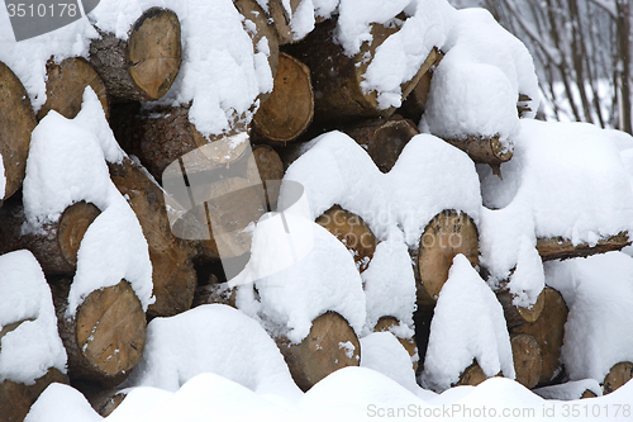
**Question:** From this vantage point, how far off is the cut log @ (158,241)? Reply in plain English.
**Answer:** The range from the camera to the cut log @ (158,241) is 2.69 m.

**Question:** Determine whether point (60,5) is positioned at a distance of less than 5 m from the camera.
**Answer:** yes

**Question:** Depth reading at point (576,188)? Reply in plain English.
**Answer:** In this image, the depth of point (576,188) is roughly 3.44 m.

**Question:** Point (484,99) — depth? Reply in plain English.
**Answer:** In camera coordinates, point (484,99) has a depth of 3.36 m.

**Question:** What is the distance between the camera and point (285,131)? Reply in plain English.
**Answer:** The depth at point (285,131) is 3.05 m.

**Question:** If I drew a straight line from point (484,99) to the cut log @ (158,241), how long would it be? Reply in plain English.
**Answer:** The direct distance between point (484,99) and the cut log @ (158,241) works out to 1.53 m.

